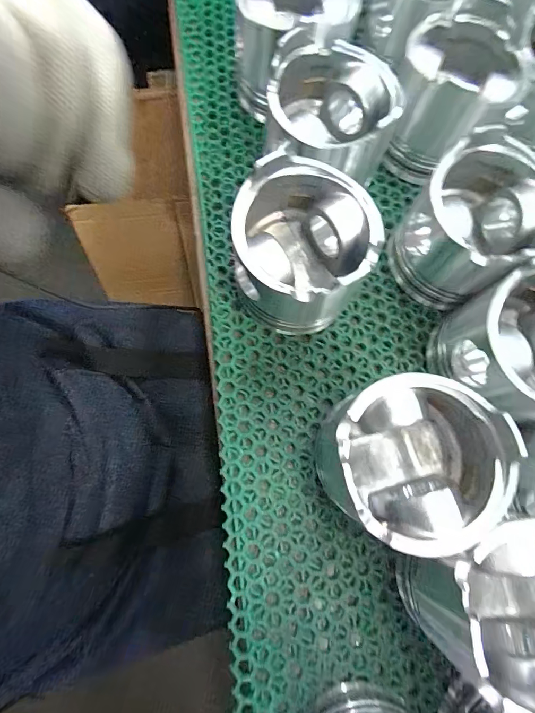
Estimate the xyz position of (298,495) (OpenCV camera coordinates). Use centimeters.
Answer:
(2.2, 9.9, 25.7)

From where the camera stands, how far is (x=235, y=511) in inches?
9.88

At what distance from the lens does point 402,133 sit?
29.7 centimetres

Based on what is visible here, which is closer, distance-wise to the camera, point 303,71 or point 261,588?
point 261,588

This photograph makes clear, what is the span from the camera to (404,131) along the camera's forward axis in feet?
0.967

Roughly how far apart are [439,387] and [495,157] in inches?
6.82

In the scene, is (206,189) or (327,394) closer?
(327,394)

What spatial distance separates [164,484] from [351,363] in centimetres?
26.0

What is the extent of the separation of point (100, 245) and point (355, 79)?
0.593m

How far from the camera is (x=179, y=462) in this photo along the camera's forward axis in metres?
0.430

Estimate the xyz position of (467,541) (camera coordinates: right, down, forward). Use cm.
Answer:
(10.2, 9.4, 18.4)

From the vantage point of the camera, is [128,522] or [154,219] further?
[154,219]

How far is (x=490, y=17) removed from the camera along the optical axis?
0.268 metres

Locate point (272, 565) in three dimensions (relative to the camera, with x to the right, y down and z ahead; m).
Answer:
(0.003, 0.141, 0.244)

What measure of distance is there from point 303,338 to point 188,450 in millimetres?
237

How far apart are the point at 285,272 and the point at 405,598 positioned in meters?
0.231

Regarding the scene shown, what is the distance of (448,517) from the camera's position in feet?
0.627

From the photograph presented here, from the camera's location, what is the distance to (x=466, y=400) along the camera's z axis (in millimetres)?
198

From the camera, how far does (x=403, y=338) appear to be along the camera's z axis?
28.8 centimetres

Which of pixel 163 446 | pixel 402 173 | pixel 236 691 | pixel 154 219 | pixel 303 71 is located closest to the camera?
pixel 236 691

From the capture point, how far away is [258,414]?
269 millimetres

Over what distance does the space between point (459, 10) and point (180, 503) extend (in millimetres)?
514

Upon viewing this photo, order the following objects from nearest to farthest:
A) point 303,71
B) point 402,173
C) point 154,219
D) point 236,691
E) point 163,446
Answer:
point 236,691, point 303,71, point 402,173, point 163,446, point 154,219
